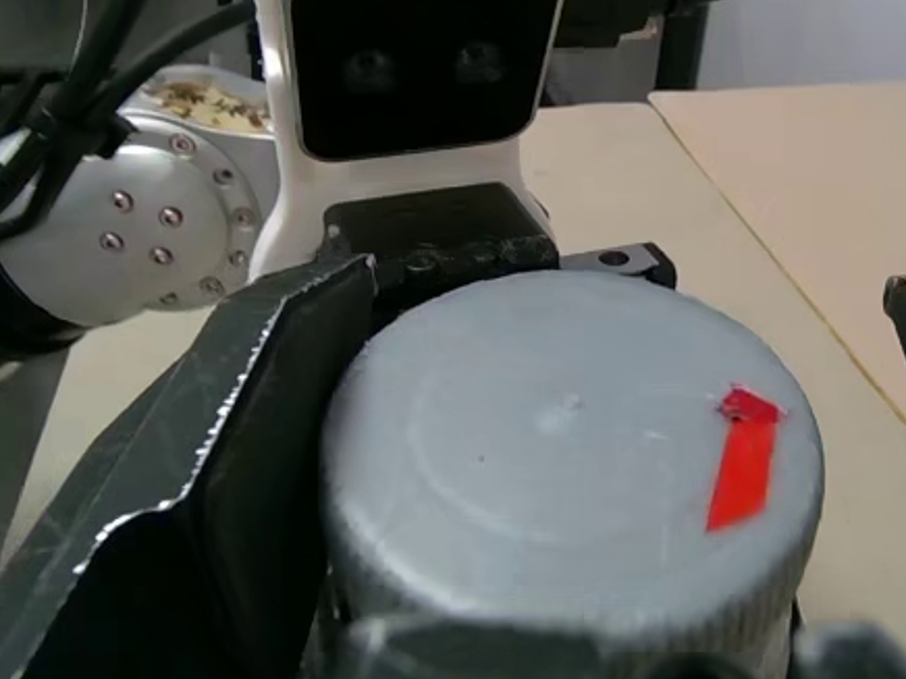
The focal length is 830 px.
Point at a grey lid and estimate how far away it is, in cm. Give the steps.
Position in the image: (526, 432)
Endpoints: (326, 422), (822, 491)
Size in pixels = √((822 - 326)² + (491 - 422)²) = 501 px
Physical size ≈ 4.6 cm
Depth = focal length · physical size / size in pixels = 830 · 4.6 / 501 = 7.6 cm
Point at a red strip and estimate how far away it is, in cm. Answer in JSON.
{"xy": [747, 453], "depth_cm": 7.6}
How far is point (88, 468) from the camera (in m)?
0.060
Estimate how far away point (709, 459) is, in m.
0.074
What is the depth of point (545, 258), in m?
0.134
